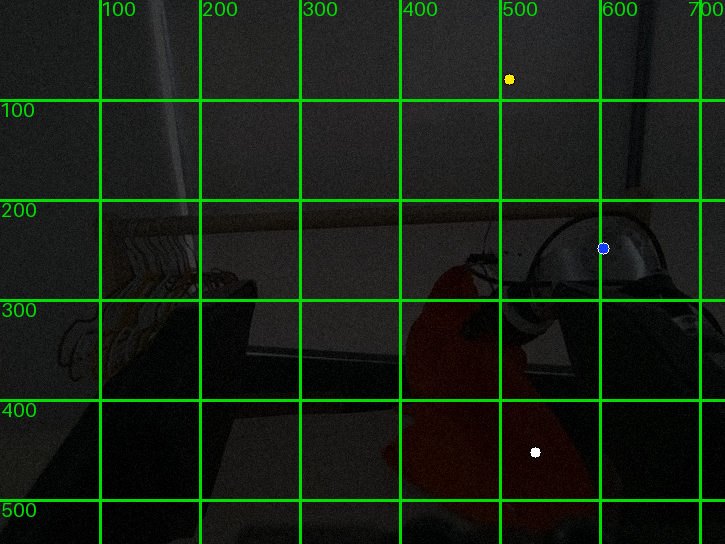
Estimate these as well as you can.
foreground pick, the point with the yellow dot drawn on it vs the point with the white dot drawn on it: the point with the white dot drawn on it
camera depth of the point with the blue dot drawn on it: 39.6cm
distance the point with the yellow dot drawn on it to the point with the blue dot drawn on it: 65.9cm
